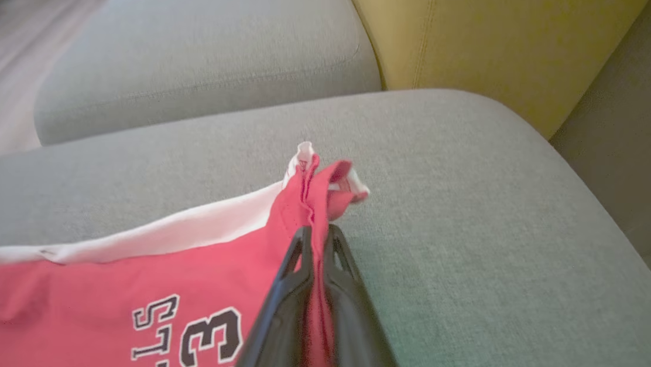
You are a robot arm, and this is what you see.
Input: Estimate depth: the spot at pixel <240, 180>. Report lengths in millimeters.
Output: Roughly 252 millimeters from the viewpoint.
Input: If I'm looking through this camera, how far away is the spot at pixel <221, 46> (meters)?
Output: Estimated at 0.429 meters.
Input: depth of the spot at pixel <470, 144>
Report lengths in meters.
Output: I'd say 0.275 meters.
